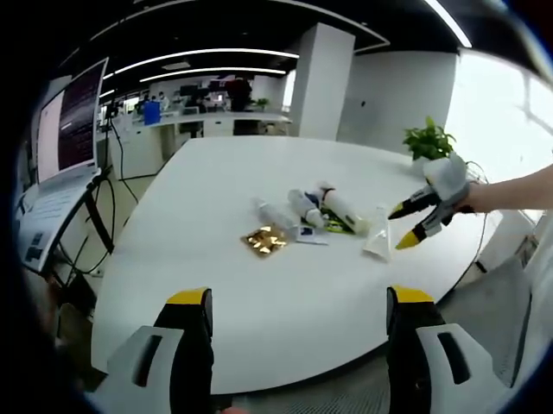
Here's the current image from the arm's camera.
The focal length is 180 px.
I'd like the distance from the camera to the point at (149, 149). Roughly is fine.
The point at (149, 149) sits about 181 centimetres away.
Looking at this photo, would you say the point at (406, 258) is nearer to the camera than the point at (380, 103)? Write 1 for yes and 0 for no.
1
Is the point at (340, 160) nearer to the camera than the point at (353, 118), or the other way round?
I'd say the point at (340, 160).
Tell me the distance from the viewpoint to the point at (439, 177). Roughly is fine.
22 centimetres or so.
